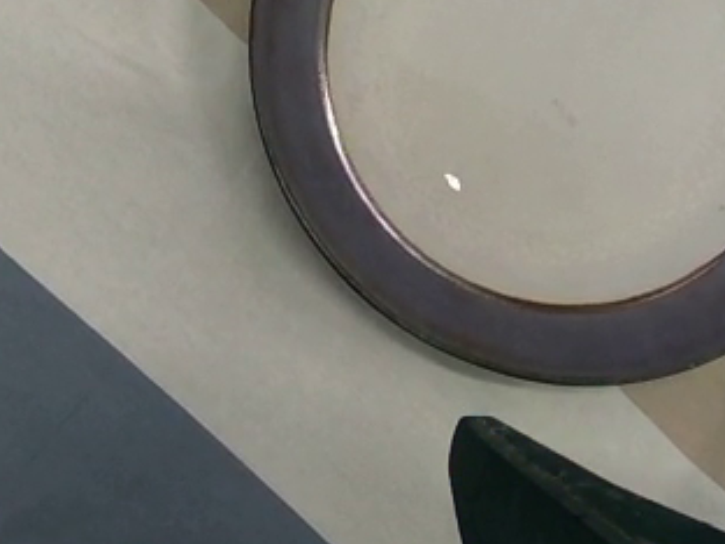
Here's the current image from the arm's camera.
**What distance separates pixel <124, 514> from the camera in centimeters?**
30.0 cm

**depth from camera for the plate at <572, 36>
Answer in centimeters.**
33.7 cm

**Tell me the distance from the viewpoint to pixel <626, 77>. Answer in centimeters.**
33.9 cm

